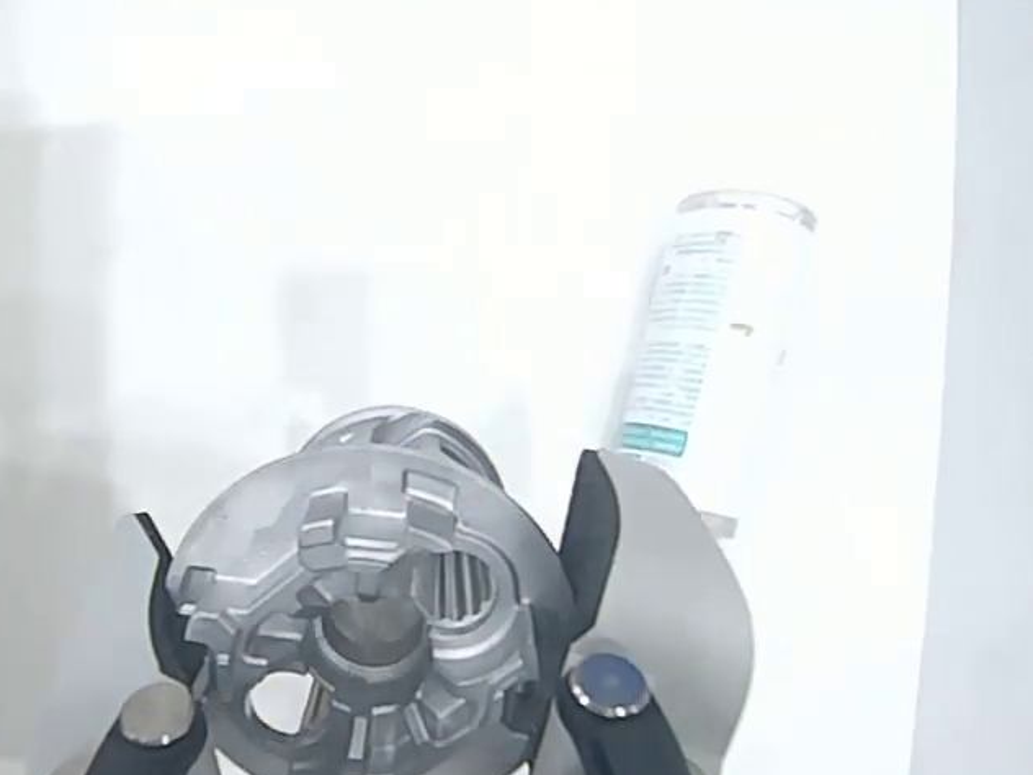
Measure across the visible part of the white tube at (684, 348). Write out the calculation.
Physical size: about 4.2 cm
Endpoints: (631, 334), (774, 372)
Size in pixels = sqrt((774 - 631)^2 + (372 - 334)^2) = 148 px
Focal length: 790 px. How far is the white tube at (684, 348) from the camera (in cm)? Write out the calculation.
Distance from the camera = focal length * physical size / size in pixels = 790 * 4.2 / 148 = 22.4 cm
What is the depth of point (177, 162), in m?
0.267
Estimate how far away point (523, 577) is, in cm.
10.2
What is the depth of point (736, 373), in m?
0.213
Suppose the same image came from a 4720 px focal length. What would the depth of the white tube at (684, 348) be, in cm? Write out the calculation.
Distance from the camera = focal length * physical size / size in pixels = 4720 * 4.2 / 148 = 133.9 cm
